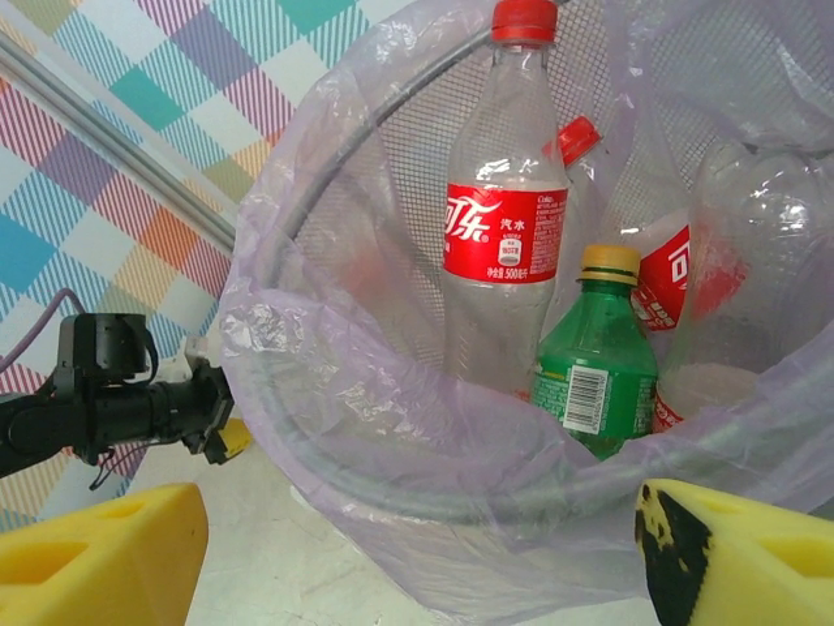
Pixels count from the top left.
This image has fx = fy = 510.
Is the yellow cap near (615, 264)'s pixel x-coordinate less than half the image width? no
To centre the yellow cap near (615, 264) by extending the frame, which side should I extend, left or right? right
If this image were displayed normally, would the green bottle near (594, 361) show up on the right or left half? right
